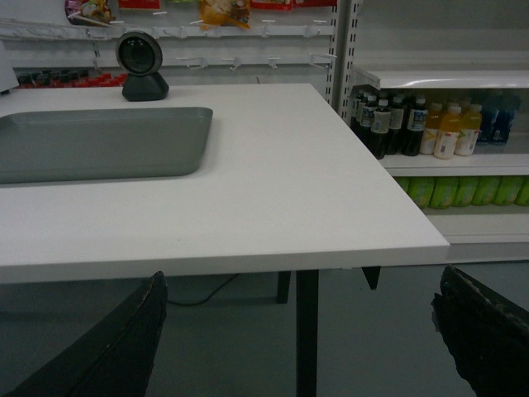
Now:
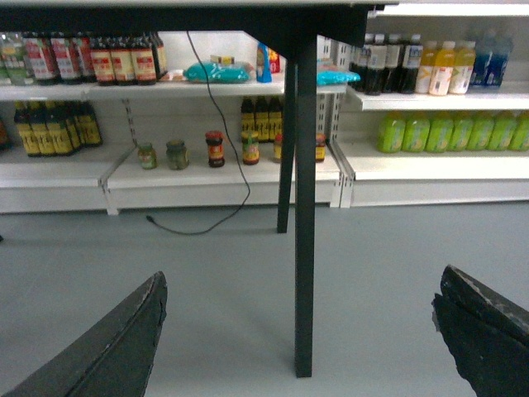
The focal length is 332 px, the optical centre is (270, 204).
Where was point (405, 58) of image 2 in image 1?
[409, 121]
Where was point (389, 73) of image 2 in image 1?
[393, 135]
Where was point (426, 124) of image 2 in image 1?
[431, 182]
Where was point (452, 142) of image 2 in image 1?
[457, 198]
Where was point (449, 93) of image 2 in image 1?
[454, 154]
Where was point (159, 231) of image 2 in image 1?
hidden
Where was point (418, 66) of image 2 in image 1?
[423, 129]
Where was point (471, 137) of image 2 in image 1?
[476, 193]
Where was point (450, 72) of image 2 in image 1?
[455, 137]
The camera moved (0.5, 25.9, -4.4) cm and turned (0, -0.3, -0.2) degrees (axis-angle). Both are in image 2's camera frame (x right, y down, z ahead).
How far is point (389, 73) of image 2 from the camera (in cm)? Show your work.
Match in image 1: (393, 135)
Lens distortion: small
With the camera's turn undone = (393, 135) rotated by (0, 0.3, 0.2) degrees = (395, 135)
Disparity in y = 135 - 73 = 62 px
Pixels from centre = 135 - 204 = -69 px
Depth = (focal length * move down - pixels from centre * move ahead) / disparity = (332 * 25.9 - (-69) * (-4.4)) / 62 = (8598.8 - 303.6) / 62 = 8295.2 / 62 = 133.8 cm
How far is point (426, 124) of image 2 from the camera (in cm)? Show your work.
Match in image 1: (431, 182)
Lens distortion: small
With the camera's turn undone = (431, 182) rotated by (0, 0.3, 0.2) degrees = (433, 183)
Disparity in y = 183 - 124 = 59 px
Pixels from centre = 183 - 204 = -21 px
Depth = (focal length * move down - pixels from centre * move ahead) / disparity = (332 * 25.9 - (-21) * (-4.4)) / 59 = (8598.8 - 92.4) / 59 = 8506.4 / 59 = 144.2 cm
